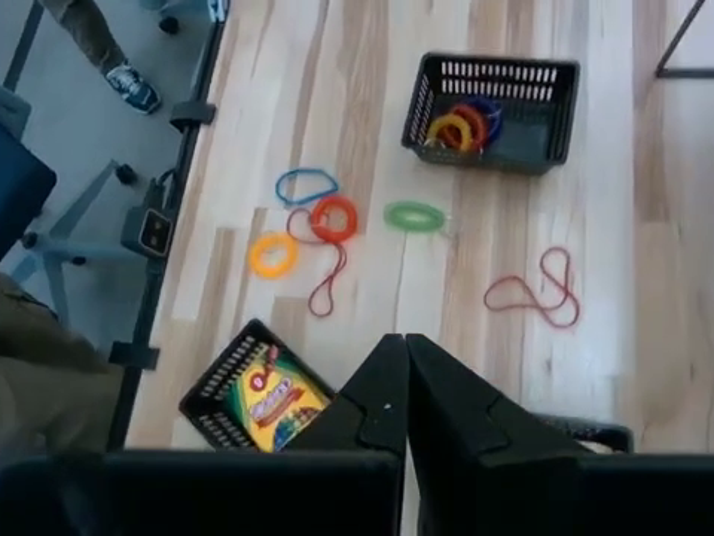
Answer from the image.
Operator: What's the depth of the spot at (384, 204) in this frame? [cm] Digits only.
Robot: 52.2
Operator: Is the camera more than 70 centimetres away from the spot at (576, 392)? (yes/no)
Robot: No
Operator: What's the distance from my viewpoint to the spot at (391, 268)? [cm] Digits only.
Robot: 50.0
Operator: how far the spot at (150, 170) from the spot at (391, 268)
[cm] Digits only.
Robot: 135.5
